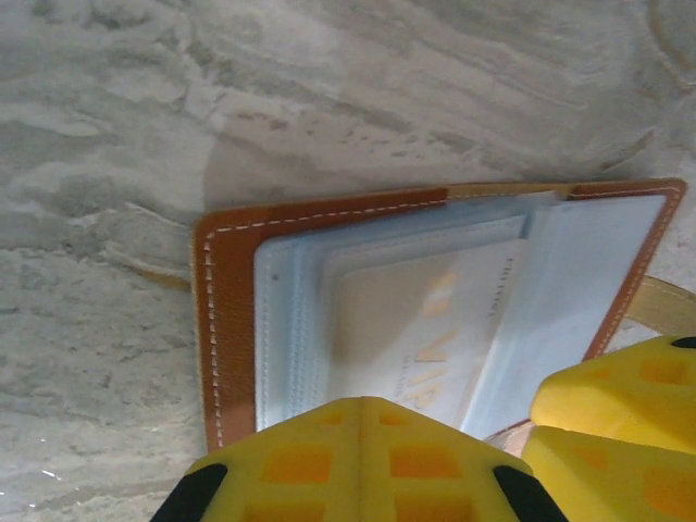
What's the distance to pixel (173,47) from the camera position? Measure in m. 0.062 metres
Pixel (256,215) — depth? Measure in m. 0.079 metres
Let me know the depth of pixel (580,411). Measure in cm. 10.7 centimetres
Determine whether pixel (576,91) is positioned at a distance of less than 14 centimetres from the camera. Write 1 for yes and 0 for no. 1
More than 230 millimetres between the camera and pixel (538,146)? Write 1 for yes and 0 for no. 0
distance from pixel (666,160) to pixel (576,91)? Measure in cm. 6.7 centimetres
